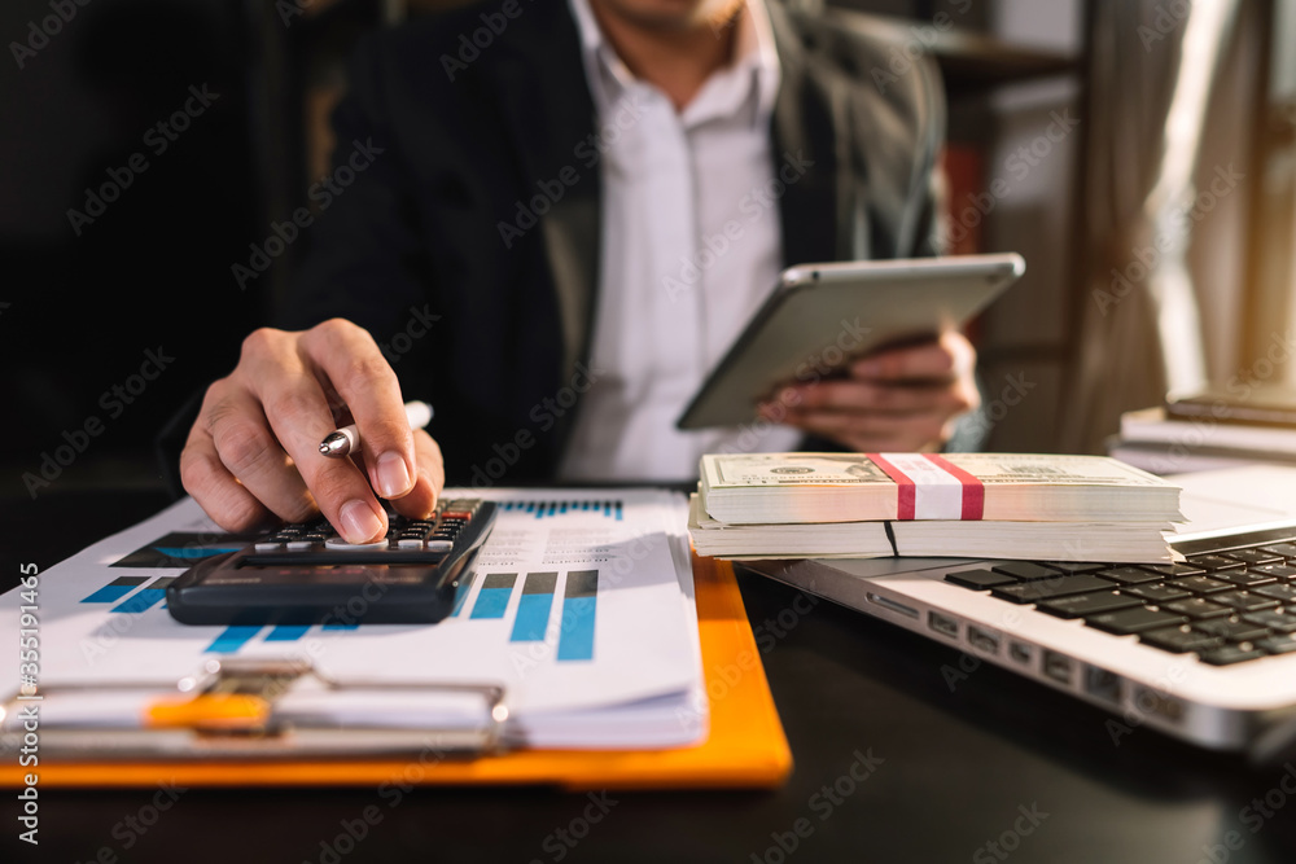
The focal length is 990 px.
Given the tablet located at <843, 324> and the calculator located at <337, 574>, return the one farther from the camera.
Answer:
The tablet.
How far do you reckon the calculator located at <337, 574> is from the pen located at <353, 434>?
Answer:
About 7.3 cm.
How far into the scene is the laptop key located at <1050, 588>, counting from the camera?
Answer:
About 29.2 cm.
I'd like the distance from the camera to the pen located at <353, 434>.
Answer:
About 34.5 cm.
